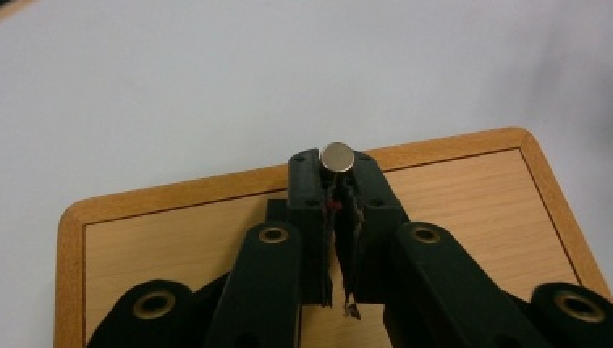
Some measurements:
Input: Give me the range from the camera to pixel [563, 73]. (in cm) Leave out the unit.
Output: 21.9
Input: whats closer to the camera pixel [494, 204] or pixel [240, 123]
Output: pixel [494, 204]
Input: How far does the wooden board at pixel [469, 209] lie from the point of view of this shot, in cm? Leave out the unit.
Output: 14.2
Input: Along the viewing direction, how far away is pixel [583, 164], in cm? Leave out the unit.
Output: 18.2
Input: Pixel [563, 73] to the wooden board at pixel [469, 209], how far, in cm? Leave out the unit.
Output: 14.3
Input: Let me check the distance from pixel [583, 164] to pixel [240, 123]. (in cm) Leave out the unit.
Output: 18.0
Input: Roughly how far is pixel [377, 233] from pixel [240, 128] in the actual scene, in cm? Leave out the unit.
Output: 13.3
